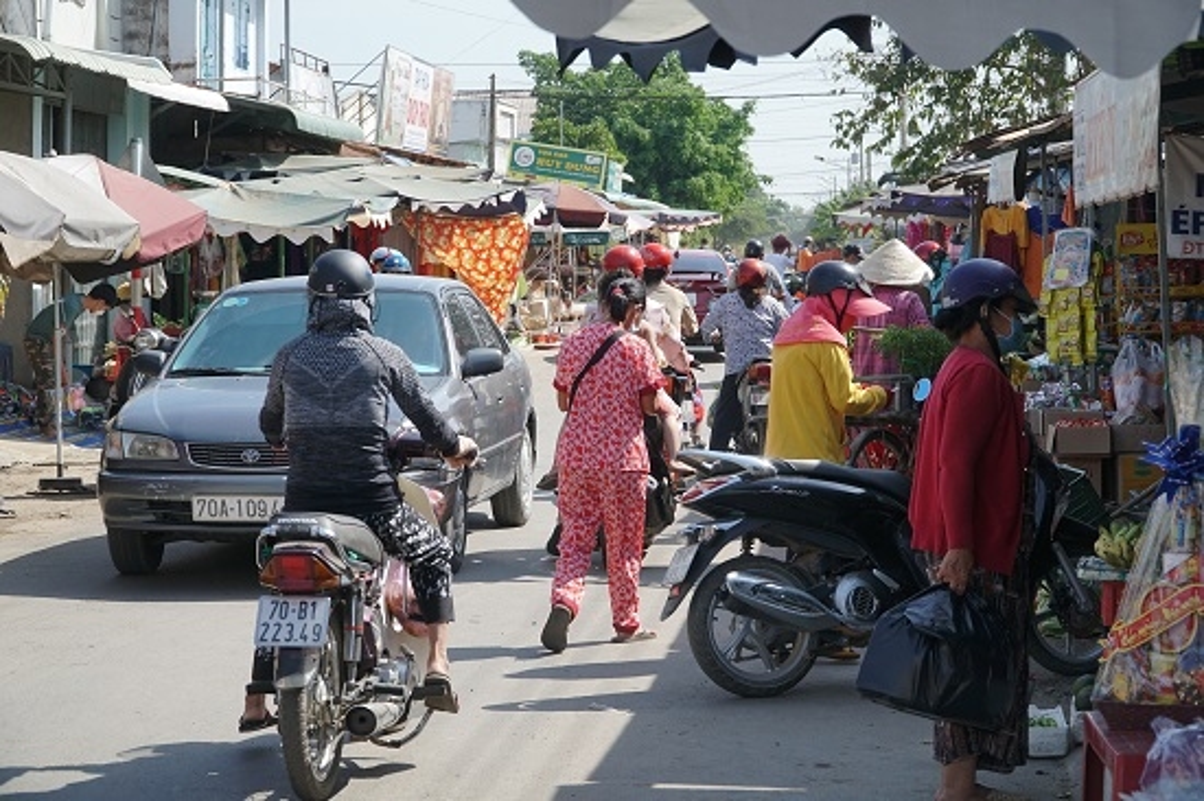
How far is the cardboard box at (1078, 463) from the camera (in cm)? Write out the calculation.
Edges: (1054, 455), (1102, 493)
Physical span: about 33.4 cm
Span in the image = sqrt((1102 - 1054)^2 + (493 - 455)^2) = 61 px
Focal length: about 1910 px
Depth = focal length * physical span / span in the image = 1910 * 33.4 / 61 = 1045.8 cm
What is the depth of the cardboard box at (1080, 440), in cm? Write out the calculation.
Edges: (1050, 442), (1111, 442)
Physical span: about 32.9 cm
Span in the image = 1111 - 1050 = 61 px
Depth = focal length * physical span / span in the image = 1910 * 32.9 / 61 = 1030.1 cm
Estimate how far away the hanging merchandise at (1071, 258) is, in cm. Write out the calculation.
Edges: (1069, 227), (1069, 288)
Physical span: about 36.9 cm
Span in the image = 288 - 227 = 61 px
Depth = focal length * physical span / span in the image = 1910 * 36.9 / 61 = 1155.4 cm
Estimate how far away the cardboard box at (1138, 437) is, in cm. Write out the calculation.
Edges: (1110, 437), (1165, 435)
Physical span: about 29.5 cm
Span in the image = sqrt((1165 - 1110)^2 + (437 - 435)^2) = 55 px
Depth = focal length * physical span / span in the image = 1910 * 29.5 / 55 = 1024.5 cm
